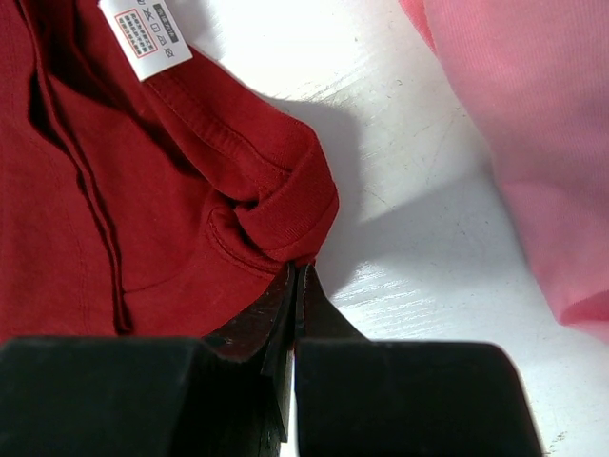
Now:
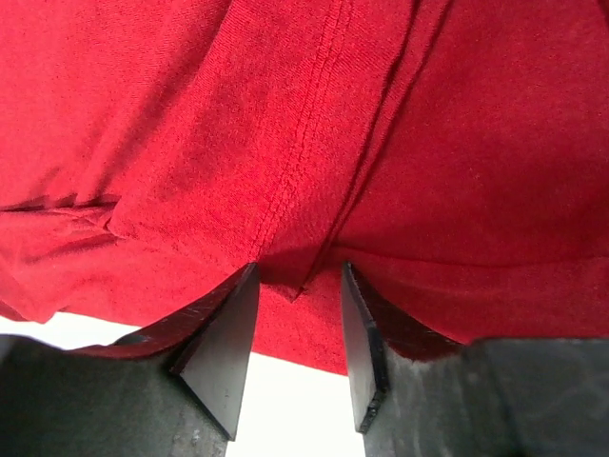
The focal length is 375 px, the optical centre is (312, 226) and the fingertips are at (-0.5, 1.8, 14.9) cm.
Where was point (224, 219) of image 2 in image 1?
[61, 302]
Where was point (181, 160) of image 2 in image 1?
[16, 274]
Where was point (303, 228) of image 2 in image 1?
[99, 286]
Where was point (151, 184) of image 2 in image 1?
[5, 297]
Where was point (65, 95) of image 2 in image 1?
out of view
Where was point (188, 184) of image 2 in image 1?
[31, 287]
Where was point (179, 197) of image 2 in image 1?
[31, 298]
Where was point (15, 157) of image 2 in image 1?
out of view
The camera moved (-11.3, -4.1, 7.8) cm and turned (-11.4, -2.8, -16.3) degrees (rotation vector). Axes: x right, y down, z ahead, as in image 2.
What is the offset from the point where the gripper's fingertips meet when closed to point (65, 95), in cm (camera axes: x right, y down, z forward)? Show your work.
Same point in image 1: out of view, so can't triangulate
Estimated depth ≈ 18.0 cm
Right of the camera ≈ -12.0 cm
Down from the camera ≈ -6.4 cm
From the fingertips = (right, down, depth) - fingertips = (-12.0, -6.4, 18.0) - (-0.5, 1.8, 14.9) = (-11.5, -8.2, 3.1) cm
Would the fingertips close on that exact spot? no
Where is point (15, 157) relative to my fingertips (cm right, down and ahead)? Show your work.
Same point in image 1: out of view, so can't triangulate
Estimated depth ≈ 22.9 cm
Right of the camera ≈ -18.4 cm
Down from the camera ≈ -4.3 cm
From the fingertips = (right, down, depth) - fingertips = (-18.4, -4.3, 22.9) - (-0.5, 1.8, 14.9) = (-17.9, -6.1, 8.0) cm
Would the fingertips close on that exact spot? no
